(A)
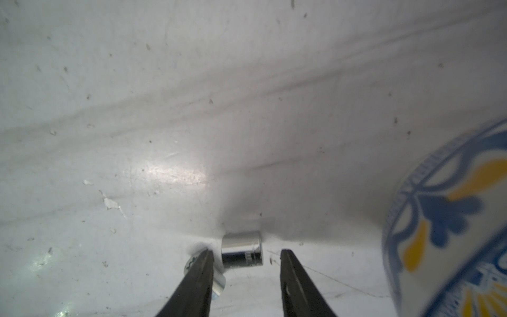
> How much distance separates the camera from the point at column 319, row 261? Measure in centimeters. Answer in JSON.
{"estimate_cm": 11.1}
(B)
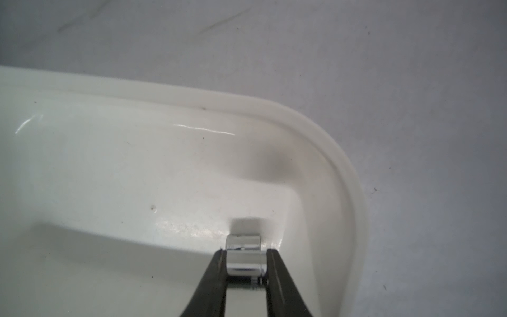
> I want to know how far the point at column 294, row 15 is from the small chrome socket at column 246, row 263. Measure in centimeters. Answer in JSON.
{"estimate_cm": 13.4}
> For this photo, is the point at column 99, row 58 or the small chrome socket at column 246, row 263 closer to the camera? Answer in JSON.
{"estimate": "small chrome socket at column 246, row 263"}
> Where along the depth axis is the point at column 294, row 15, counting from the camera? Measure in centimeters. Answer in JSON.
{"estimate_cm": 11.1}
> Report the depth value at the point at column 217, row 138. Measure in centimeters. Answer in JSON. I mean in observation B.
{"estimate_cm": 12.4}
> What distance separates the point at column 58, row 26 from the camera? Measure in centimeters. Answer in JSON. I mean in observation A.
{"estimate_cm": 7.1}
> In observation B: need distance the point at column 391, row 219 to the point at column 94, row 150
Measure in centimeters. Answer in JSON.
{"estimate_cm": 22.7}
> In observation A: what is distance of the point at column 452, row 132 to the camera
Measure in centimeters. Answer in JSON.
{"estimate_cm": 8.2}
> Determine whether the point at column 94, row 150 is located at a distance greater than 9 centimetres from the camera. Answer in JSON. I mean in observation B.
{"estimate": true}
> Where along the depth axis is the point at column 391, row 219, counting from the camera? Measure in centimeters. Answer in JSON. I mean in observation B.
{"estimate_cm": 13.1}
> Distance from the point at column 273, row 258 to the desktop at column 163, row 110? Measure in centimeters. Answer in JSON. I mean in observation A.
{"estimate_cm": 10.0}
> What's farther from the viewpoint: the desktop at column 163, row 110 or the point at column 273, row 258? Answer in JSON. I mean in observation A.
{"estimate": "point at column 273, row 258"}
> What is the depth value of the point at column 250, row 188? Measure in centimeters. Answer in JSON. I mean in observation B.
{"estimate_cm": 13.1}
